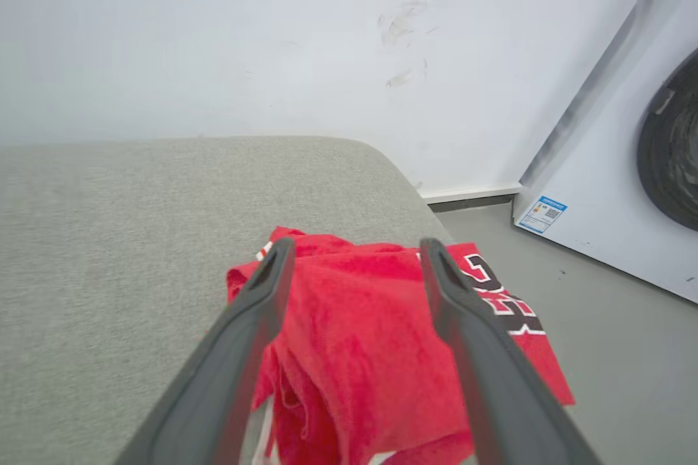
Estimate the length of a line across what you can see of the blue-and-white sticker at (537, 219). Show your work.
Real span ≈ 11.3 cm
Endpoints: (527, 230), (555, 201)
Span in the image = √((555 - 527)² + (230 - 201)²) = 40 px
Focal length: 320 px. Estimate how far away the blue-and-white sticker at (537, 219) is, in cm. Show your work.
Depth = focal length × real span / span in the image = 320 × 11.3 / 40 = 90.4 cm
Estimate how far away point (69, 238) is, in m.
0.23
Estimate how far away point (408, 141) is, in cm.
68.3
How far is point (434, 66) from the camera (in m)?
0.58
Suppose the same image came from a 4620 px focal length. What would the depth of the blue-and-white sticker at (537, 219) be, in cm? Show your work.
Depth = focal length × real span / span in the image = 4620 × 11.3 / 40 = 1305.2 cm
